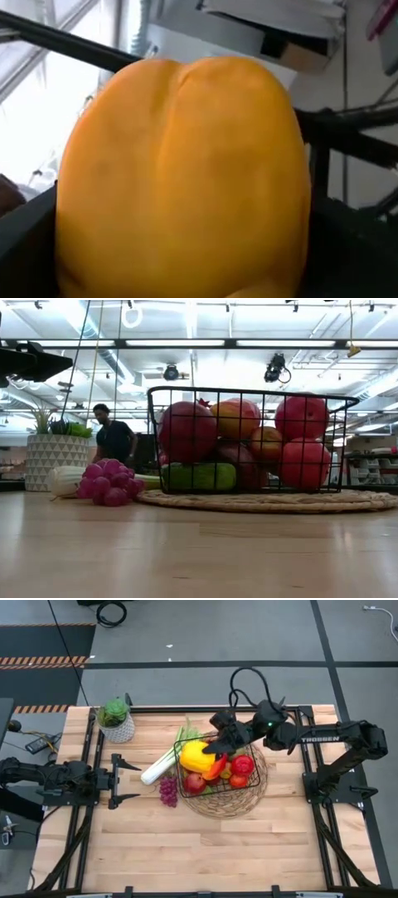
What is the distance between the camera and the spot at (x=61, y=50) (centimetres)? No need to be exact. 62
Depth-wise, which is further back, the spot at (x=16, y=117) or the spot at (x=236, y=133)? spot at (x=16, y=117)
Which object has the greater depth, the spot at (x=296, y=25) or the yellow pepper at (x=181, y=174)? spot at (x=296, y=25)
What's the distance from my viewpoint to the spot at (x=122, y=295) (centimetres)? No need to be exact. 8
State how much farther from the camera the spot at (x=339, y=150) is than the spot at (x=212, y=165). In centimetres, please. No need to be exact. 55
